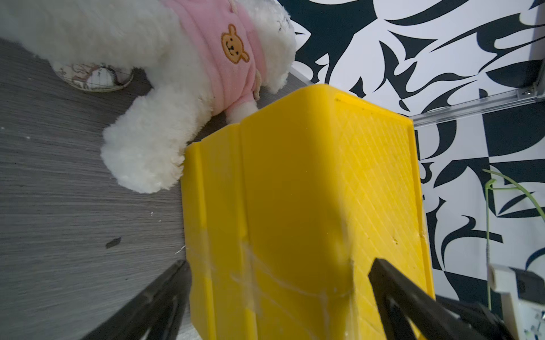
gripper tip distance to the white plush toy seen at (211, 50) ... 21.3 cm
